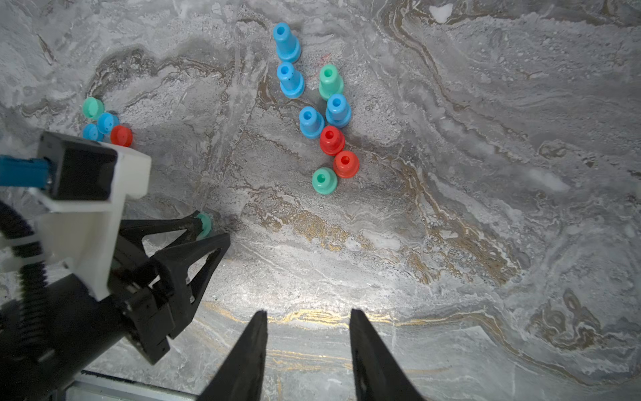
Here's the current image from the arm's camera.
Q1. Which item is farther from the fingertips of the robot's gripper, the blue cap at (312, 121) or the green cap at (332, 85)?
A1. The green cap.

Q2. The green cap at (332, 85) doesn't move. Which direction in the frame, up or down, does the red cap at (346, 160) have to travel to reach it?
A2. Up.

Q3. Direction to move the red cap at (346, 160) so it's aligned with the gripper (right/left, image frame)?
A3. Left.

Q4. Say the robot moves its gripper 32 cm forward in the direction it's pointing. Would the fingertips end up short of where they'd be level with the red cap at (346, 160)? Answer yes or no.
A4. No.

